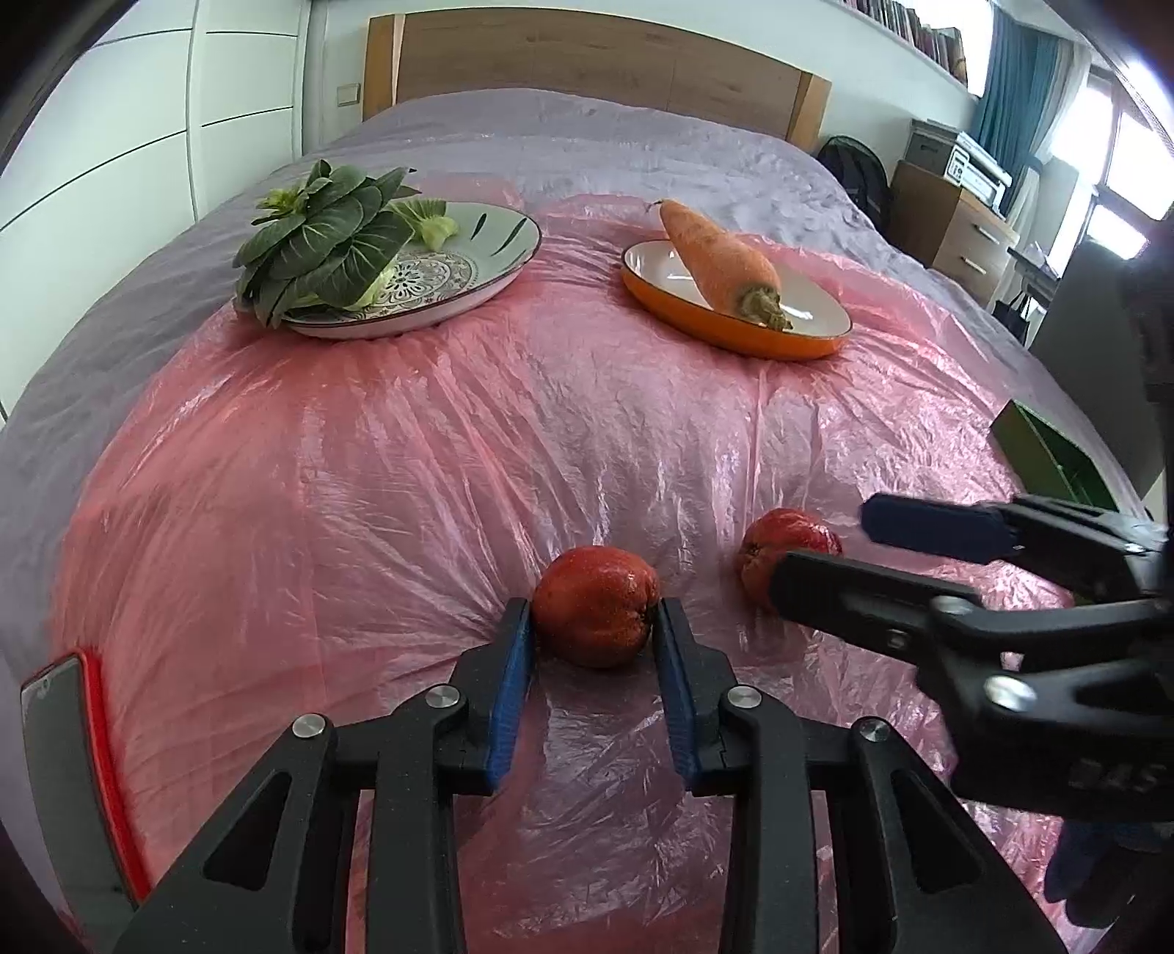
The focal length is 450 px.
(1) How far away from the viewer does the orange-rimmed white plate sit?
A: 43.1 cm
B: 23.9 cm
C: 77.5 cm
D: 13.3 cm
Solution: B
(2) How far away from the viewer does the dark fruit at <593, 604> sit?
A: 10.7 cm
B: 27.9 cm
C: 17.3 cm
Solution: A
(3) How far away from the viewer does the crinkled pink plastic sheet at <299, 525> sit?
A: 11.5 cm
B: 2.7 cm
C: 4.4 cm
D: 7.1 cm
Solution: A
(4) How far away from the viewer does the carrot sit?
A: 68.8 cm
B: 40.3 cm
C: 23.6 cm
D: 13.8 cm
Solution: C
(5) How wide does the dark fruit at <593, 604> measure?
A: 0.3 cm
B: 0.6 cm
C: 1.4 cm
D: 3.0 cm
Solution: D
